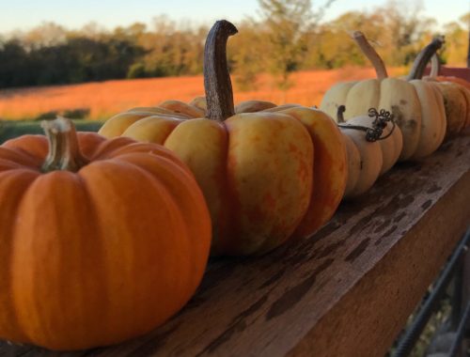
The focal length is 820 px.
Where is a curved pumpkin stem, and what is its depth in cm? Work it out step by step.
Pixel: (218, 71)
Edges: (218, 21), (218, 119)
Size in the image = 119 - 21 = 98 px
Physical size ≈ 4.0 cm
Depth = focal length * physical size / size in the image = 820 * 4.0 / 98 = 33.5 cm
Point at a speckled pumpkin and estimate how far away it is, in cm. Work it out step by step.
Pixel: (396, 100)
Edges: (340, 83), (445, 132)
Size in the image = sqrt((445 - 340)^2 + (132 - 83)^2) = 116 px
Physical size ≈ 7.1 cm
Depth = focal length * physical size / size in the image = 820 * 7.1 / 116 = 50.2 cm
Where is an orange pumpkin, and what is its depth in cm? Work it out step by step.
Pixel: (250, 160)
Edges: (171, 101), (325, 222)
Size in the image = sqrt((325 - 171)^2 + (222 - 101)^2) = 196 px
Physical size ≈ 7.5 cm
Depth = focal length * physical size / size in the image = 820 * 7.5 / 196 = 31.4 cm
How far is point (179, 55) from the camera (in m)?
0.557
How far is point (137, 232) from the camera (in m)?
0.262
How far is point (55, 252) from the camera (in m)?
0.255
